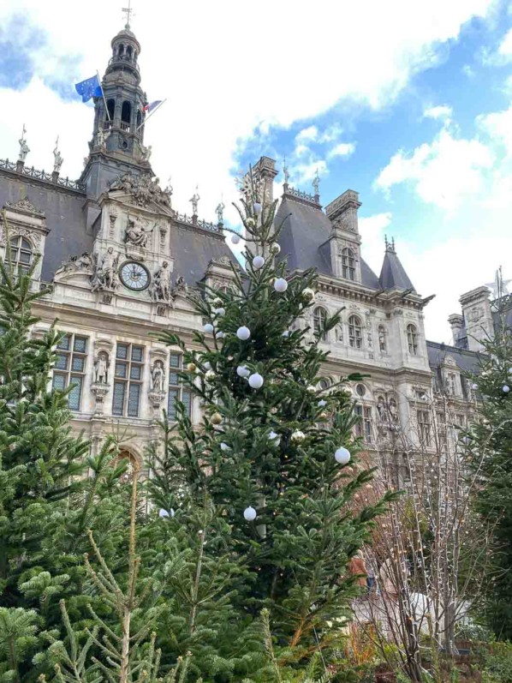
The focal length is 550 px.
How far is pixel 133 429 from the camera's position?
71.4 ft

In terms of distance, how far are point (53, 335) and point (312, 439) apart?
4029 millimetres

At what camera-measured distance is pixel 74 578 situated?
4.67 meters

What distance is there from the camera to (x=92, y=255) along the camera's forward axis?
23625 mm

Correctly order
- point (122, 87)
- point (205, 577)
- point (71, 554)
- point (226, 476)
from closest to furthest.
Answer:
point (71, 554) → point (205, 577) → point (226, 476) → point (122, 87)

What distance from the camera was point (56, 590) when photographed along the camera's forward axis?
14.0 feet

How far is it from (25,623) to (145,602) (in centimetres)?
120

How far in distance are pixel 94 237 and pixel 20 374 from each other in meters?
20.1

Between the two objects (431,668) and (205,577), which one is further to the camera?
(431,668)

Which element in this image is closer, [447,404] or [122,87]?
[447,404]

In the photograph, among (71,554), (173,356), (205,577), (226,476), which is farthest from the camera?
(173,356)

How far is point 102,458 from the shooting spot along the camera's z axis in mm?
5223

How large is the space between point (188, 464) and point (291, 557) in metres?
1.94

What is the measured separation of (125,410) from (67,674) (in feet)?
61.0

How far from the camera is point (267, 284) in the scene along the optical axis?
894 centimetres

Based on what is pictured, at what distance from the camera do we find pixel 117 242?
24016mm

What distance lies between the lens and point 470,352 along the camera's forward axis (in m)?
42.3

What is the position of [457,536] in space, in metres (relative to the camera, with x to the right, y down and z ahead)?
(3.09, 2.98, 8.37)

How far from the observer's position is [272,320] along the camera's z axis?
885 centimetres

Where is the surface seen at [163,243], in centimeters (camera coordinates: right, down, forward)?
(-429, -450, 2520)

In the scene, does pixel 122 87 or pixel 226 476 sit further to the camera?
pixel 122 87

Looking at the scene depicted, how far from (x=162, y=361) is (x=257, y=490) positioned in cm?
1624

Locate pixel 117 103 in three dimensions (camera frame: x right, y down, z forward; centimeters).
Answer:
(-794, -1367, 3138)
